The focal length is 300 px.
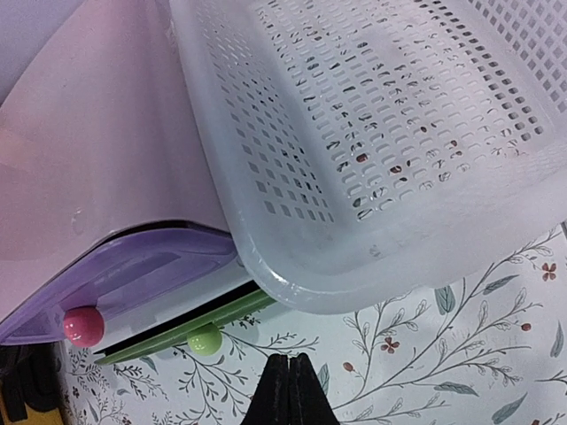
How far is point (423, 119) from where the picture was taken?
0.204m

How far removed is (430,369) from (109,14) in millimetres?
307

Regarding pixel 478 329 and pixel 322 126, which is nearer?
pixel 478 329

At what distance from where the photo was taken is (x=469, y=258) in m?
0.091

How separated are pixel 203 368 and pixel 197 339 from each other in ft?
0.236

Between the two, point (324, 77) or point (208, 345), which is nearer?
point (208, 345)

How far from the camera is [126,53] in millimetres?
119

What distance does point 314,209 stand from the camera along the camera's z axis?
179 mm

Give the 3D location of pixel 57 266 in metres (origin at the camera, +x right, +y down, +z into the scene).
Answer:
(-0.085, 0.021, 0.089)

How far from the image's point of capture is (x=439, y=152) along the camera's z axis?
0.643 ft

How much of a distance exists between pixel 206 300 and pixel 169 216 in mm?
75

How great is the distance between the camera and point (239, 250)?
117 millimetres

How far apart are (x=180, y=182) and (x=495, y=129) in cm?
21.7

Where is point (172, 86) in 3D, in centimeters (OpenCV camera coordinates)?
(-5.6, -6.2, 13.4)

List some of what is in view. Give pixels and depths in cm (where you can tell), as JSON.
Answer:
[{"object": "white mesh basket", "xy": [381, 133]}, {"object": "pink drawer box", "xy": [98, 177], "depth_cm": 9.3}]

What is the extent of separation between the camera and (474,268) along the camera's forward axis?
8.9 cm

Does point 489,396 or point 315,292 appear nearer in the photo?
point 315,292

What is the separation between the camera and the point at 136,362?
25.2 cm
